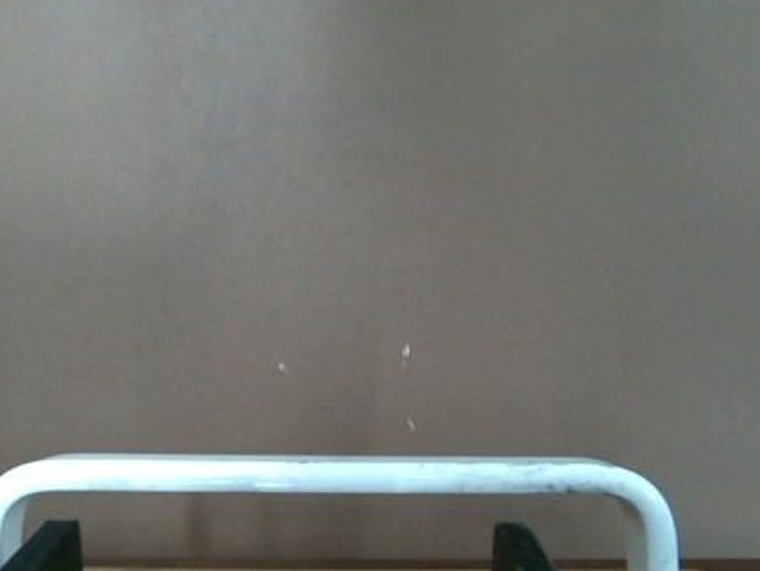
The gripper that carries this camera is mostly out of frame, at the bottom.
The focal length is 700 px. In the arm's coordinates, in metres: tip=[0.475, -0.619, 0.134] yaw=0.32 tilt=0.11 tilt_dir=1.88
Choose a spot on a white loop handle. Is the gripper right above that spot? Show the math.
White loop handle: pixel (274, 475)
Where the gripper would land: (310, 446)
Error right in the picture ≈ -0.004 m
Error up in the picture ≈ 0.016 m, after correcting for the viewing angle (in raw pixels, the point is below the landing spot)
Picture right, in the arm's axes = (cos(yaw), sin(yaw)) = (cos(0.32), sin(0.32)) = (0.949, 0.315)
Picture up, in the arm's axes = (-sin(yaw), cos(yaw)) = (-0.315, 0.949)
Move = error right × picture right + error up × picture up = -0.004 × (0.949, 0.315) + 0.016 × (-0.315, 0.949) = (-0.009, 0.014) m
Goal = tip + move = (0.475, -0.619) + (-0.009, 0.014) = (0.466, -0.605) m
Length of the move = √((-0.009)² + 0.014²) = 0.017 m
Lined up (within 0.02 m)? 0.017 < 0.02, so yes
